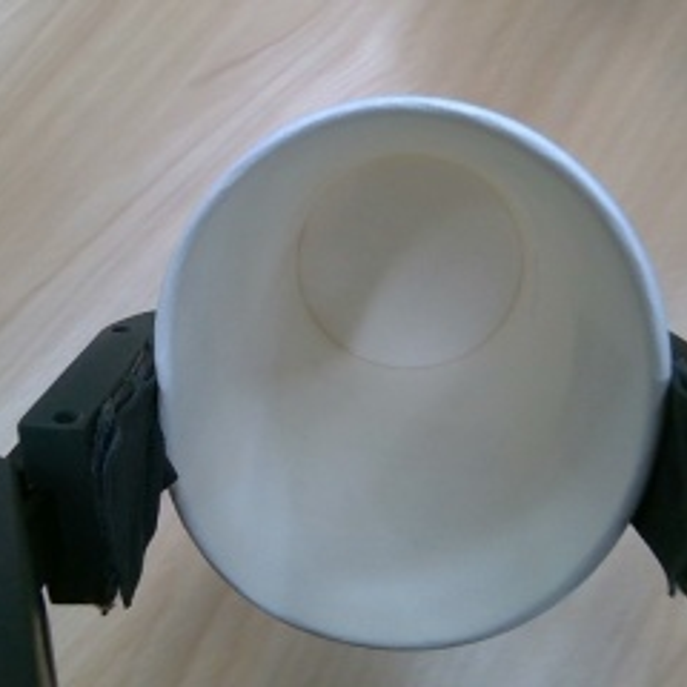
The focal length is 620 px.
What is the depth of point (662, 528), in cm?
8.0
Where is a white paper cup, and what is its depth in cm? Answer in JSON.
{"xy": [413, 336], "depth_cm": 15.0}
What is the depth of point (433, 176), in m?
0.13
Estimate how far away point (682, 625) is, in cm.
18.9
